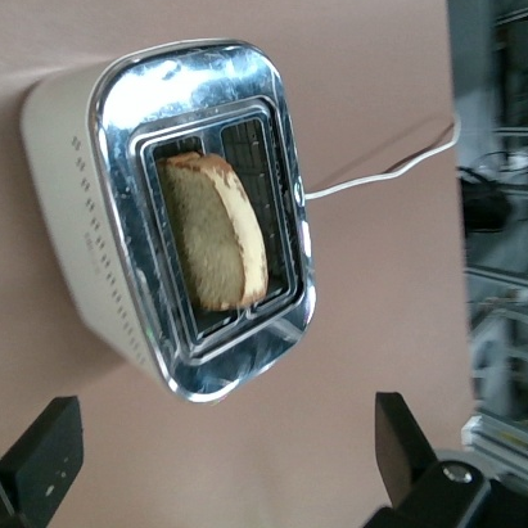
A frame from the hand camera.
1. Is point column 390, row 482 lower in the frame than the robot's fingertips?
Yes
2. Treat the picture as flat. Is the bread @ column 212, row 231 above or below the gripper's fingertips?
Above
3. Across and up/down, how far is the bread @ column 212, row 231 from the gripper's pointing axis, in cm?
Left by 1.9 cm, then up by 3.5 cm
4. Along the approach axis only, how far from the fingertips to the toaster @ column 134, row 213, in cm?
14.7 cm
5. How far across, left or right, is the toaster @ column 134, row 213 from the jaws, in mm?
Left by 66 mm
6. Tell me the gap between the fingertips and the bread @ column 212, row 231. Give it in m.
0.163 m
